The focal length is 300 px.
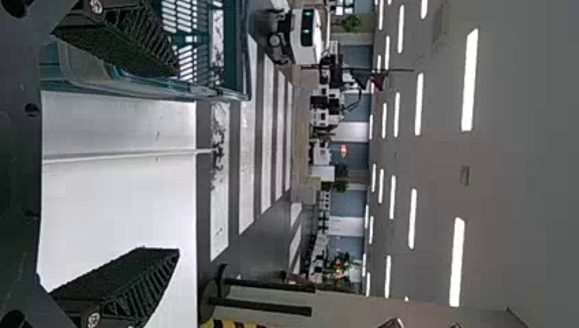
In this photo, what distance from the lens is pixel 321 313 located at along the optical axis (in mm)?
2646

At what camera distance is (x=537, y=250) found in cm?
240.2

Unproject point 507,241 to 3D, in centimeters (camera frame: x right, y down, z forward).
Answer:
(209.1, 75.7, 281.9)

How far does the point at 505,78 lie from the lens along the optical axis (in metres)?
2.99

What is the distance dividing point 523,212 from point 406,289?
180.15 inches

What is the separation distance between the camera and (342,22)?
1358.3 centimetres

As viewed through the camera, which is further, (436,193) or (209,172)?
(436,193)

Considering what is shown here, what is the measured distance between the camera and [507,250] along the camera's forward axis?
2811 millimetres

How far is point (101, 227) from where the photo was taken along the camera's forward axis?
396 millimetres

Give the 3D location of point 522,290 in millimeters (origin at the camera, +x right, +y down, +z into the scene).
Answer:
(2038, 1122, 2571)

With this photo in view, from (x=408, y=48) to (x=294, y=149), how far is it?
12.289 feet

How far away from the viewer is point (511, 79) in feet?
9.45

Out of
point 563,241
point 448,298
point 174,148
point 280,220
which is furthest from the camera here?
point 280,220

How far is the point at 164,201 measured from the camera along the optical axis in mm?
539

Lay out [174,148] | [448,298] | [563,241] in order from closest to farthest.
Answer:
1. [174,148]
2. [563,241]
3. [448,298]

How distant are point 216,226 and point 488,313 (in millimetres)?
2602

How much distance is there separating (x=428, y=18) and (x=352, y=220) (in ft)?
33.61

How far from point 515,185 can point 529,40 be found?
4.317 ft

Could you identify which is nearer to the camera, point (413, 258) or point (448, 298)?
point (448, 298)

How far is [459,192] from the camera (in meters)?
3.97

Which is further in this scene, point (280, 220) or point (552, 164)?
point (280, 220)

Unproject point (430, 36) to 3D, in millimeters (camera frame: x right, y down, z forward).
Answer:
(2661, -2384, 5544)

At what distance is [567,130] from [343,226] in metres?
12.73
